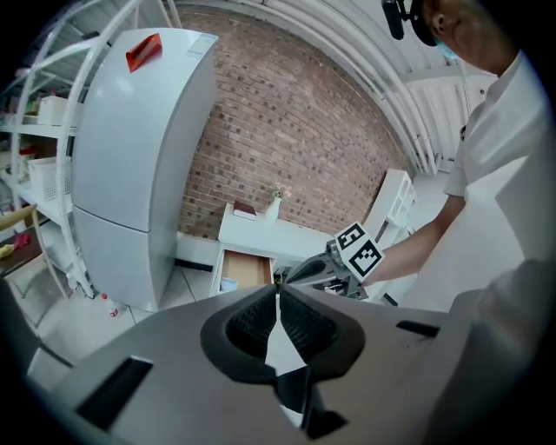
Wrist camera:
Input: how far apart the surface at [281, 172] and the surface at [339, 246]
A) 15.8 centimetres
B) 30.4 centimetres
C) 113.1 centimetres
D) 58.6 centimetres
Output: C
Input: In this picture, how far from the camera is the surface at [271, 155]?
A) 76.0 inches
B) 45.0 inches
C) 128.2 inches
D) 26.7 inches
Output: B
